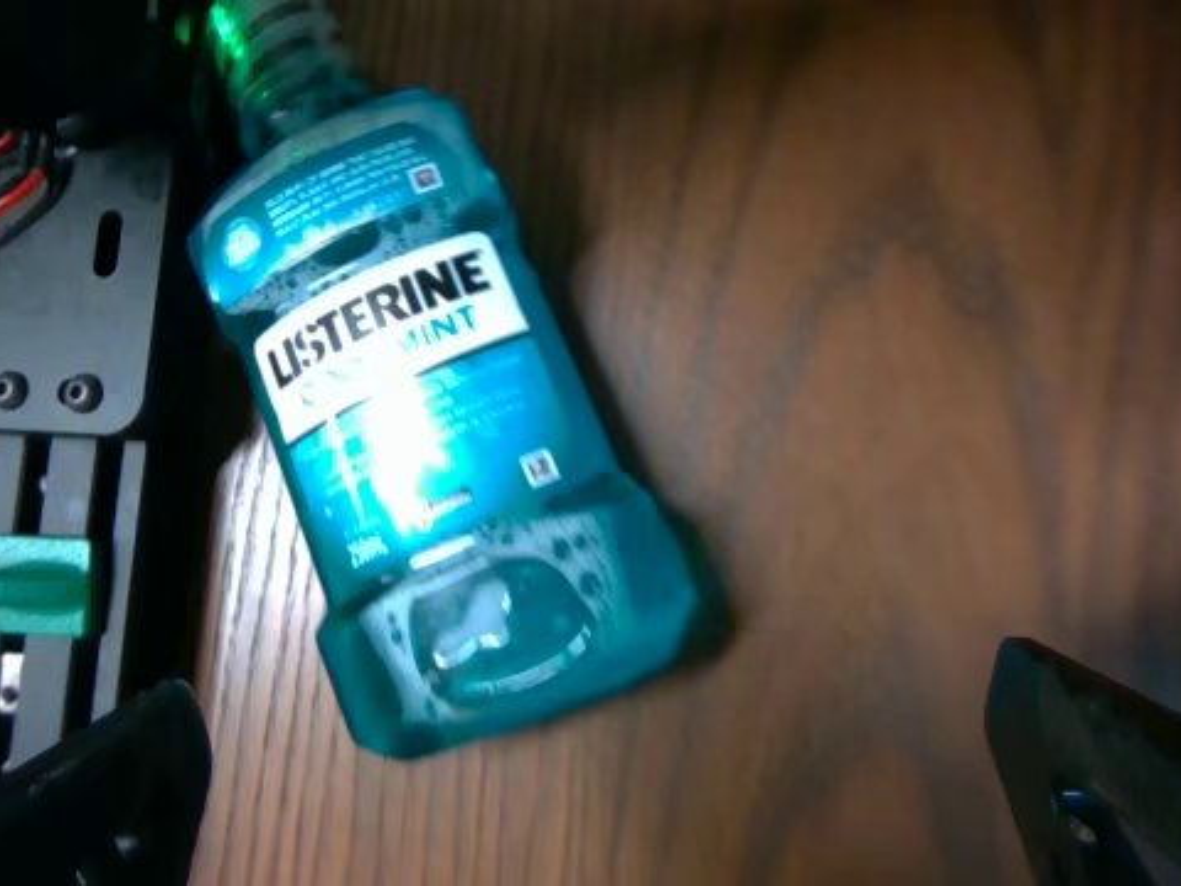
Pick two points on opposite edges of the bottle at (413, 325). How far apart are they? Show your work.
Physical size ≈ 15.1 cm
Endpoints: (329, 71), (545, 720)
Apparent size = sqrt((545 - 329)^2 + (720 - 71)^2) = 684 px
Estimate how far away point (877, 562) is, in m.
0.178
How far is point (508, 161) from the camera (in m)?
0.204
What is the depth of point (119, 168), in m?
0.187
